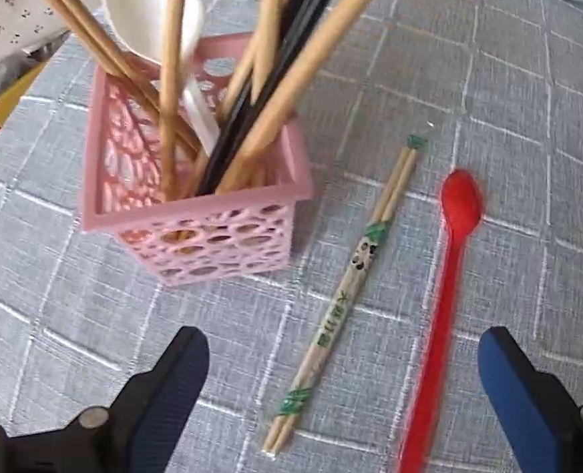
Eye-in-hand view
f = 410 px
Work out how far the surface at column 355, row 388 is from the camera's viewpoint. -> 7.8 in from the camera.
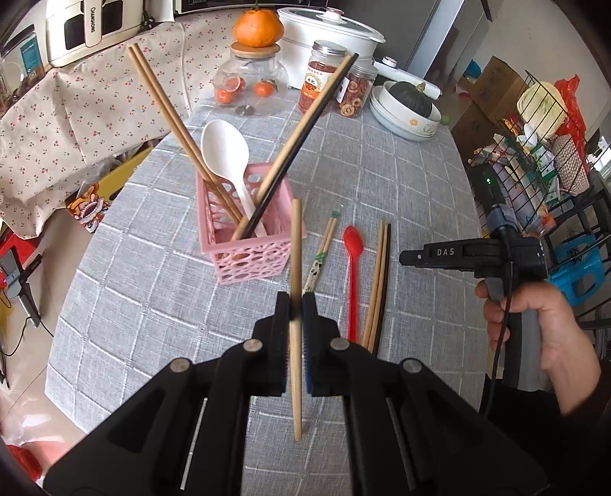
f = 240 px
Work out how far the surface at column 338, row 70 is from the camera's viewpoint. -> 5.8 in from the camera.
